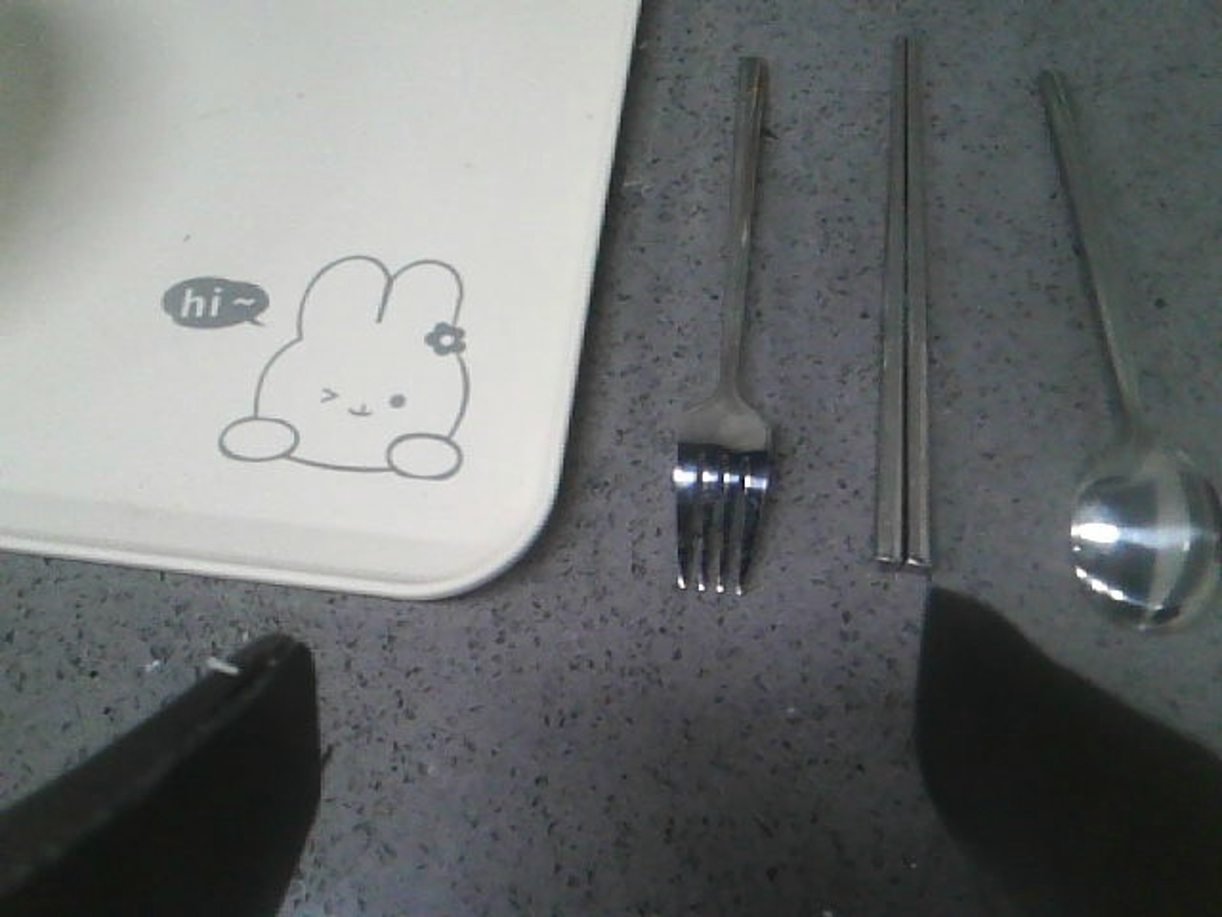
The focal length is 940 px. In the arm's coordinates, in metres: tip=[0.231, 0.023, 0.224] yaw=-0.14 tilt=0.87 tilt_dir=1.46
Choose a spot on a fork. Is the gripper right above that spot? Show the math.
Fork: at (722, 467)
Going straight down, the gripper lands at: (648, 817)
Offset right in the image: about 0.023 m
Offset up in the image: about 0.086 m
Image right, in the arm's axes = (cos(yaw), sin(yaw)) = (cos(-0.14), sin(-0.14)) = (0.990, -0.140)
Image up, in the arm's axes = (-sin(yaw), cos(yaw)) = (0.140, 0.990)
Move = offset right * image right + offset up * image up = 0.023 * (0.990, -0.140) + 0.086 * (0.140, 0.990) = (0.035, 0.082) m
Goal = tip + move = (0.231, 0.023) + (0.035, 0.082) = (0.266, 0.105) m
Length of the move = sqrt(0.035^2 + 0.082^2) = 0.089 m
Lined up (within 0.02 m)? 0.089 >= 0.02, so no
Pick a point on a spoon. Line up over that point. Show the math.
Spoon: at (1148, 514)
Going straight down, the gripper lands at: (648, 817)
Offset right in the image: about 0.131 m
Offset up in the image: about 0.070 m
Image right, in the arm's axes = (cos(yaw), sin(yaw)) = (cos(-0.14), sin(-0.14)) = (0.990, -0.140)
Image up, in the arm's axes = (-sin(yaw), cos(yaw)) = (0.140, 0.990)
Move = offset right * image right + offset up * image up = 0.131 * (0.990, -0.140) + 0.070 * (0.140, 0.990) = (0.139, 0.051) m
Goal = tip + move = (0.231, 0.023) + (0.139, 0.051) = (0.370, 0.074) m
Length of the move = sqrt(0.139^2 + 0.051^2) = 0.148 m
Lined up before moving (within 0.02 m)? 0.148 >= 0.02, so no
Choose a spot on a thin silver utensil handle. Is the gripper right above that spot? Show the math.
Thin silver utensil handle: at (753, 71)
Going straight down, the gripper lands at: (648, 817)
Offset right in the image: about 0.044 m
Offset up in the image: about 0.231 m
Image right, in the arm's axes = (cos(yaw), sin(yaw)) = (cos(-0.14), sin(-0.14)) = (0.990, -0.140)
Image up, in the arm's axes = (-sin(yaw), cos(yaw)) = (0.140, 0.990)
Move = offset right * image right + offset up * image up = 0.044 * (0.990, -0.140) + 0.231 * (0.140, 0.990) = (0.076, 0.223) m
Goal = tip + move = (0.231, 0.023) + (0.076, 0.223) = (0.307, 0.246) m
Length of the move = sqrt(0.076^2 + 0.223^2) = 0.236 m
Lined up (within 0.02 m)? 0.236 >= 0.02, so no
